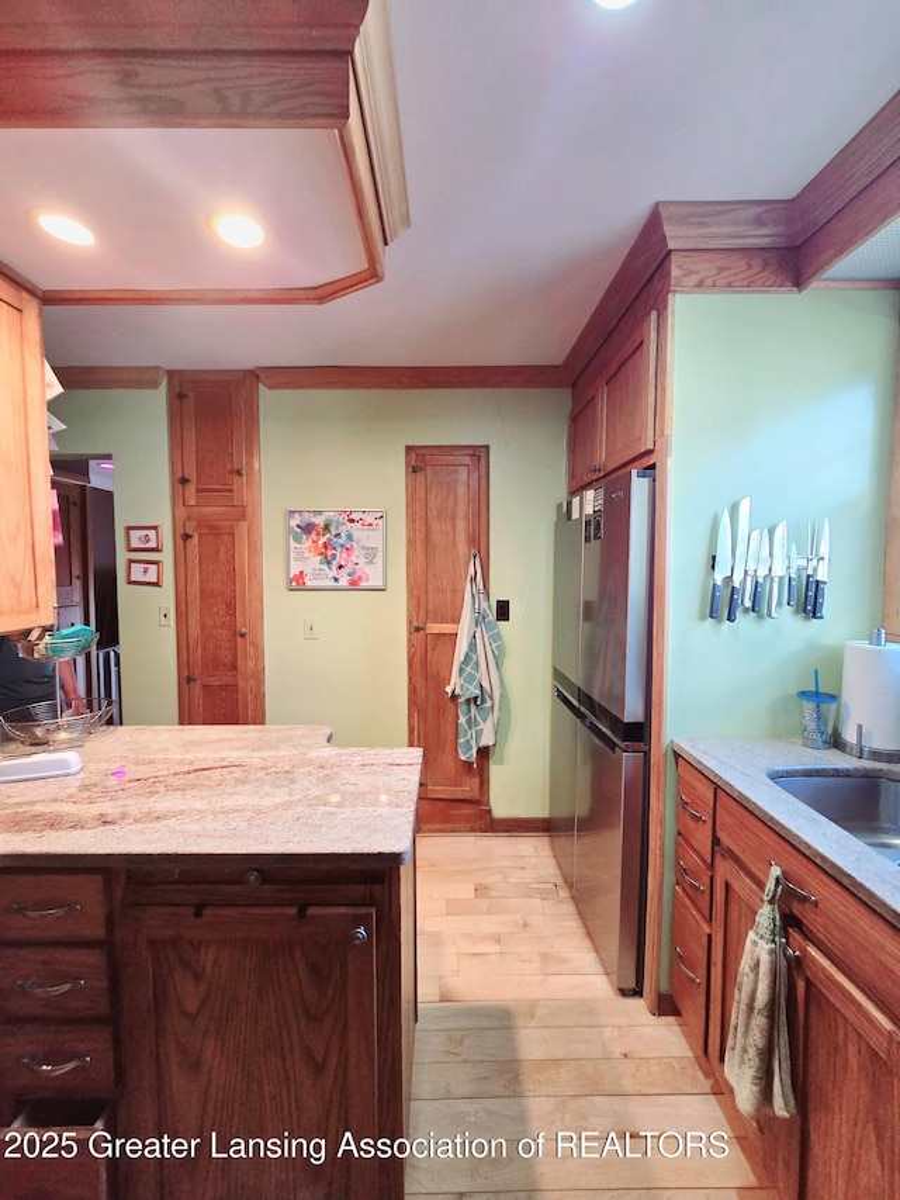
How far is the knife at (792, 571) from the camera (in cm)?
157.2
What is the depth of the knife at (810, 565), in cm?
156.0
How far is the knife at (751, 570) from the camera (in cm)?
157.1
